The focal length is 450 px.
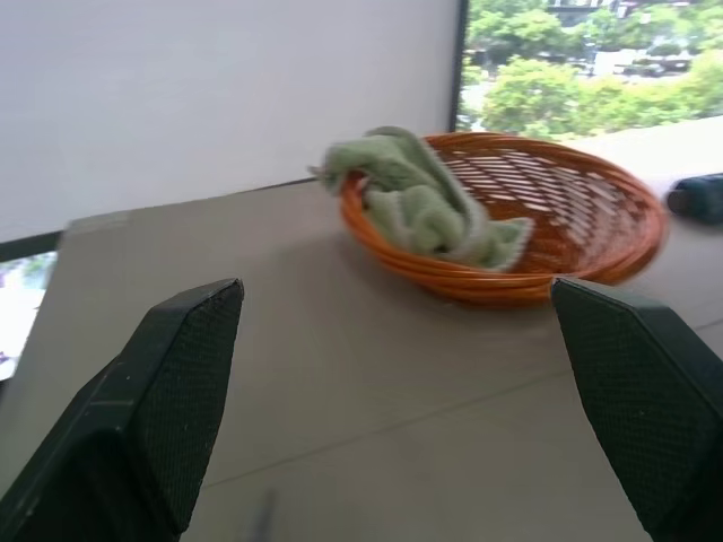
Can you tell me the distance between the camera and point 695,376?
6.2 cm

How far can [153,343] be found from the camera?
0.068m

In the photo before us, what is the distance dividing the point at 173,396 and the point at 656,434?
74 millimetres

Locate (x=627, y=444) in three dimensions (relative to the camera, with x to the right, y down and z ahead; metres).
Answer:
(0.045, 0.029, 0.075)

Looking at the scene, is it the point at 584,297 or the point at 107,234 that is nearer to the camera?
the point at 584,297

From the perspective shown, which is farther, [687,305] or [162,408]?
[687,305]

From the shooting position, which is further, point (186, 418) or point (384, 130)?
point (384, 130)

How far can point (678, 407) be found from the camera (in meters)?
0.063

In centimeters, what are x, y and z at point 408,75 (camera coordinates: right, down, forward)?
(8.8, -37.2, 83.2)

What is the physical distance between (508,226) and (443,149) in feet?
0.573

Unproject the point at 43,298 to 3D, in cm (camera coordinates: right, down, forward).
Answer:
(-31.6, 2.6, 43.8)

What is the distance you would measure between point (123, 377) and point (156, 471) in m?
0.014

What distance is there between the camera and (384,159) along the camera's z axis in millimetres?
413

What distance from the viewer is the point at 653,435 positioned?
68mm

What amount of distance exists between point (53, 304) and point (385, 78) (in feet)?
2.141

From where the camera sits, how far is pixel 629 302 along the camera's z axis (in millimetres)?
79

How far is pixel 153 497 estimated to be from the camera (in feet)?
0.204

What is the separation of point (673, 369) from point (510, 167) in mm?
477

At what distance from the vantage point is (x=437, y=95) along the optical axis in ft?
2.855

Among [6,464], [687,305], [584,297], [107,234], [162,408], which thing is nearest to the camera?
[162,408]

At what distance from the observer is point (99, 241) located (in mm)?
532

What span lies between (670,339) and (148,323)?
0.084 metres

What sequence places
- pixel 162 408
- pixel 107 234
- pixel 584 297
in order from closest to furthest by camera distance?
pixel 162 408 < pixel 584 297 < pixel 107 234
